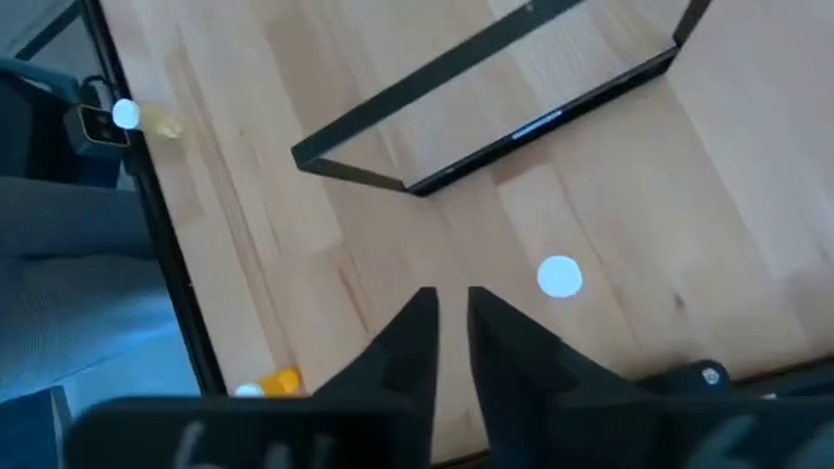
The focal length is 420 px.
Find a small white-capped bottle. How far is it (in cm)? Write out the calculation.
Location: (560, 276)
Edge pixels: (537, 276), (581, 276)
Apparent size = 581 − 537 = 44 px
Real size ≈ 3.2 cm
Distance from the camera = focal length × real size / apparent size = 420 × 3.2 / 44 = 30.5 cm
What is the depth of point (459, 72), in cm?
16.3
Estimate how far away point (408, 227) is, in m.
0.364
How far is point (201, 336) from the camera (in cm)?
44.1
